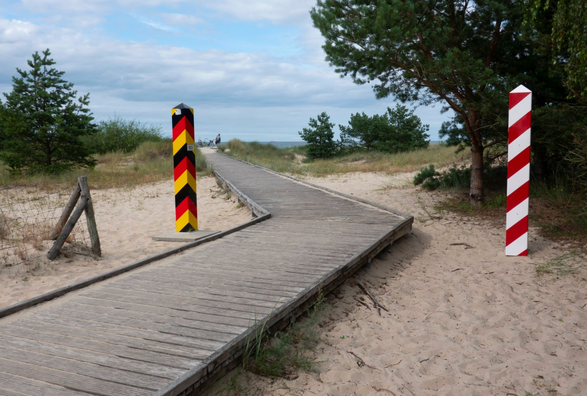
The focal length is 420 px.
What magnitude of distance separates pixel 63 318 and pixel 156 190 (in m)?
10.2

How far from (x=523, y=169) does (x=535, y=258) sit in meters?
1.20

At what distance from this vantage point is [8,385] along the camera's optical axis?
7.73ft

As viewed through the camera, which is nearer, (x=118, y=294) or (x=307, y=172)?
(x=118, y=294)

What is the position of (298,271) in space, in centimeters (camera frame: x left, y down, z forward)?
(-5, 76, 433)

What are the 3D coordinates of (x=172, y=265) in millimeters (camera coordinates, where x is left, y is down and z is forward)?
(1334, 747, 4621)

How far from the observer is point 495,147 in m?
9.07

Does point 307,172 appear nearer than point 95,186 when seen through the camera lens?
No

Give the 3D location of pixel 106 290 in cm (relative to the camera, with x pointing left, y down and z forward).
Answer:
(173, 85, 388)

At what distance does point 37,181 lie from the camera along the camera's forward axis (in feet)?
45.0

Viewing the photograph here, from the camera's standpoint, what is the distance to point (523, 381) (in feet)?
9.96

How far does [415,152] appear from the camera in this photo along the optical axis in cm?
2177

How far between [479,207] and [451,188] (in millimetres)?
1801

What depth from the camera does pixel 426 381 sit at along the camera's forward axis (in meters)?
3.02

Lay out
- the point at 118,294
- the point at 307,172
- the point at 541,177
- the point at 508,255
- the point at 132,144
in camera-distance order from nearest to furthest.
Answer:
1. the point at 118,294
2. the point at 508,255
3. the point at 541,177
4. the point at 307,172
5. the point at 132,144

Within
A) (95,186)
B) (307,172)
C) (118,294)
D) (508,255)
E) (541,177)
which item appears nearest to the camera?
(118,294)

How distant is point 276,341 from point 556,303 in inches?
121

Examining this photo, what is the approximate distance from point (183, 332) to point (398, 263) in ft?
11.8

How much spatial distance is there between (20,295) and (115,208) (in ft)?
19.5

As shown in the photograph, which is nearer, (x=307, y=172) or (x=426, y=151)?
(x=307, y=172)

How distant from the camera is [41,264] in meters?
5.49

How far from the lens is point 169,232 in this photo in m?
7.11

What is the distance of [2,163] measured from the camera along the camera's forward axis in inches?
810
